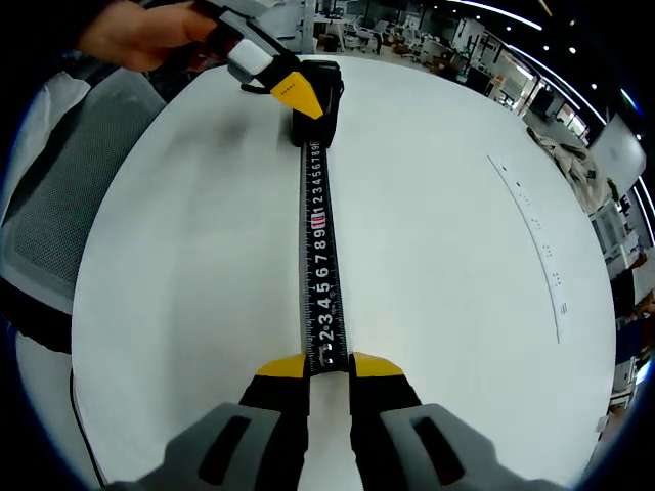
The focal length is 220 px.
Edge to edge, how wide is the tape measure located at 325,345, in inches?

Approximately 0.9 inches.

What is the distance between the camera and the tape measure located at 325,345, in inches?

I'd say 4.5 inches.

